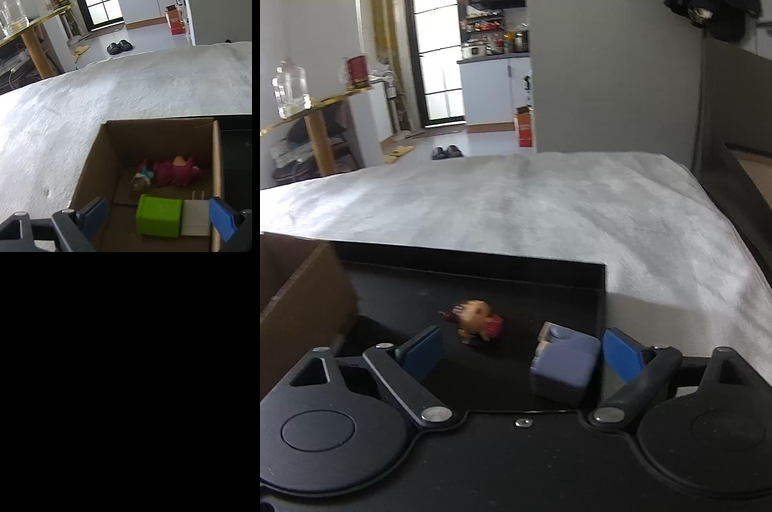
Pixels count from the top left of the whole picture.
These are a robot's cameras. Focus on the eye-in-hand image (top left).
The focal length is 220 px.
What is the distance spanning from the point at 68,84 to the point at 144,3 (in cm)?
234.5

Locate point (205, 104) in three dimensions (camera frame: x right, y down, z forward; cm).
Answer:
(17.1, -4.8, 44.7)

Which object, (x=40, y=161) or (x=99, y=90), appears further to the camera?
(x=99, y=90)

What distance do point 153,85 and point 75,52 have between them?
7.540 feet

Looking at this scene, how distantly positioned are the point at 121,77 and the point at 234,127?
406 millimetres

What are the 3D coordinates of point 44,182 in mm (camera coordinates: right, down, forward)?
(-169, 110, 411)

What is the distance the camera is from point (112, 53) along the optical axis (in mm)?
2178

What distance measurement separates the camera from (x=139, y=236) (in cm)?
26.0

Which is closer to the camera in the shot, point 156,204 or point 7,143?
point 156,204

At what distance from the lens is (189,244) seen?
23.0cm

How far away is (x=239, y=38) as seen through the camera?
147.4 centimetres

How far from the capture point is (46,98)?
735 millimetres

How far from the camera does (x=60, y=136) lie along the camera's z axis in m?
0.516

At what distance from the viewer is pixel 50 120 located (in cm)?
59.7

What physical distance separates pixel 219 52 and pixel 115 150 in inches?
19.73

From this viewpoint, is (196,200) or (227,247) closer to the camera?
(227,247)

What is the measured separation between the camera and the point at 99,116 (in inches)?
20.61
